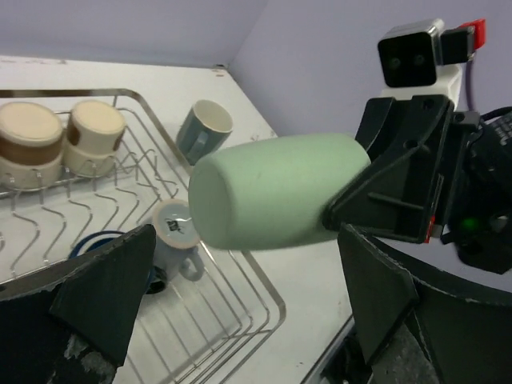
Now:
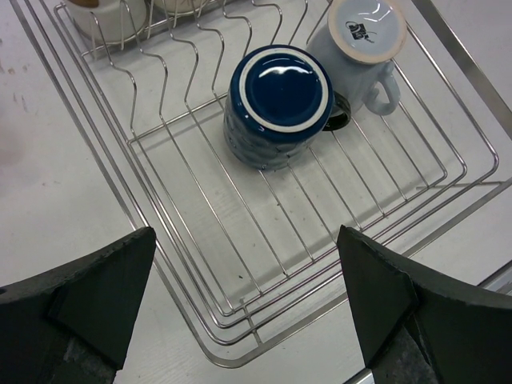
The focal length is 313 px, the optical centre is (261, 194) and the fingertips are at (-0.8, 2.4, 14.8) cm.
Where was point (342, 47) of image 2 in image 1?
[161, 236]
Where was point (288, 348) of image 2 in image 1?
out of view
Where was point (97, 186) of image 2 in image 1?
out of view
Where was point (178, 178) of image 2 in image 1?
out of view
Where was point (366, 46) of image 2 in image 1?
[178, 236]
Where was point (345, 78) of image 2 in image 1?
[164, 255]
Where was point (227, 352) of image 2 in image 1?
out of view
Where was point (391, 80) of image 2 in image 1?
[197, 257]
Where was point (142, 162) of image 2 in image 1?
out of view
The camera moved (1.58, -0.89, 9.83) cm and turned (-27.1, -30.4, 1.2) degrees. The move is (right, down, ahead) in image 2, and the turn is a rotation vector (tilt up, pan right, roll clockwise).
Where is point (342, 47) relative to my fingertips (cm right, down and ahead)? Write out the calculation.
Same point in image 1: (161, 236)
Lens distortion: small
Corrected for the turn = (161, 236) rotated by (27.1, 30.4, -1.2) degrees = (333, 81)
Disparity in y = 81 - 47 = 34 px
Pixels from centre = 81 - 194 = -113 px
Depth = (focal length × move down - pixels from centre × move ahead) / disparity = (313 × (-0.89) - (-113) × 9.83) / 34 = (-278.57 - (-1110.79)) / 34 = 832.22 / 34 = 24.5 cm
Right of the camera ≈ 6.4 cm
Down from the camera ≈ -11.6 cm
From the fingertips = (right, down, depth) - fingertips = (6.4, -11.6, 24.5) - (-0.8, 2.4, 14.8) = (7.2, -14.0, 9.7) cm
Between the fingers? no
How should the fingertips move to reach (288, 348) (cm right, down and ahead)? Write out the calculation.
Same point in image 1: out of view, so can't triangulate
Depth ≈ 30.8 cm
Right of the camera ≈ 2.7 cm
Down from the camera ≈ 15.3 cm
From the fingertips = (right, down, depth) - fingertips = (2.7, 15.3, 30.8) - (-0.8, 2.4, 14.8) = (3.5, 12.9, 16.0) cm
Between the fingers? no
